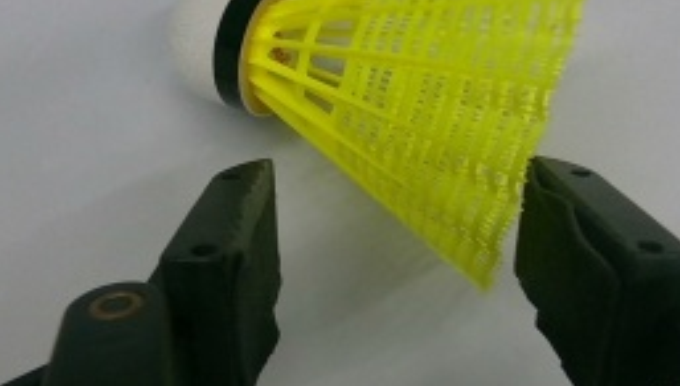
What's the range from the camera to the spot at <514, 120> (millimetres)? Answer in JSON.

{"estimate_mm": 86}

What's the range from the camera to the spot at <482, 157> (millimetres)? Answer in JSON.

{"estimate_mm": 89}

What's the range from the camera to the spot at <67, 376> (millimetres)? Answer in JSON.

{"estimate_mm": 61}

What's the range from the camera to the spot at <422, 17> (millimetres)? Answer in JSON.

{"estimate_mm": 97}

